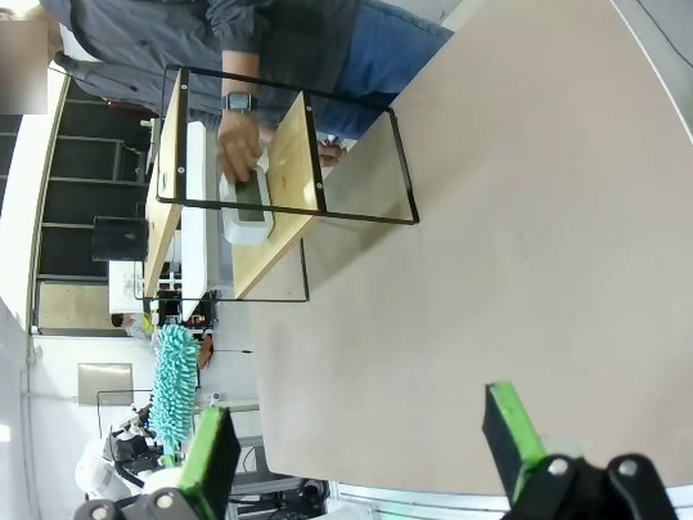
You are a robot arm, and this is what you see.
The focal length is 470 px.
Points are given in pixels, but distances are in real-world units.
Point x=81, y=129 and point x=649, y=179 are 5083 mm apart.
Point x=8, y=229 and point x=643, y=310 are 4835 mm apart.
Point x=265, y=192 and point x=10, y=331 are 3989 mm apart.
Point x=643, y=310 is at a depth of 356 mm.
Seen from the camera, point x=81, y=129 lies at a depth of 4227 mm.
